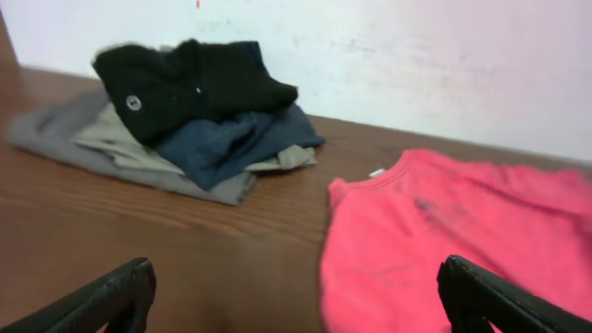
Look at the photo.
Question: Guess how far point (307, 255) is from the lens.
(A) 634 millimetres
(B) 310 millimetres
Answer: B

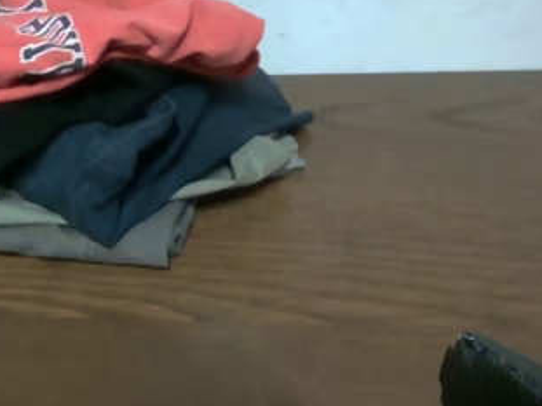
Question: Guess how far point (246, 46) is from the lens.
(A) 382 millimetres
(B) 560 millimetres
Answer: A

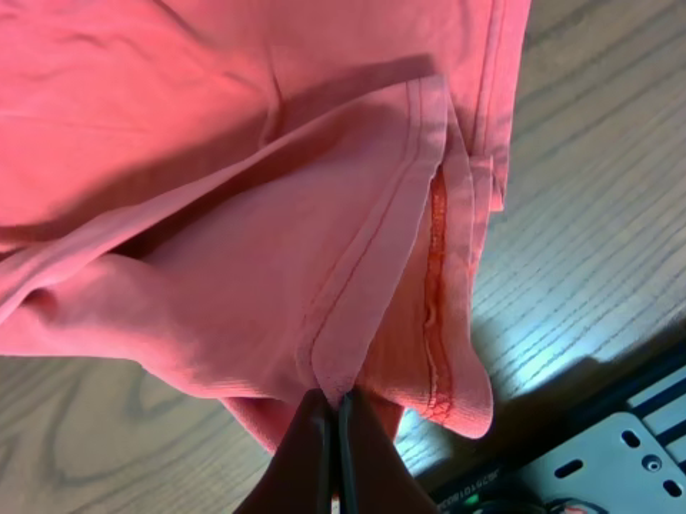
Question: Guess how far point (558, 107) is from the lens.
(A) 124 millimetres
(B) 239 millimetres
Answer: B

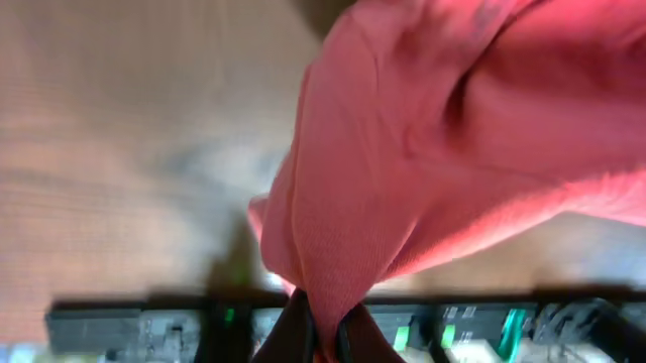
Question: Guess how far point (237, 328) is from the lens.
(A) 185 millimetres
(B) 776 millimetres
(C) 379 millimetres
(D) 91 millimetres
Answer: C

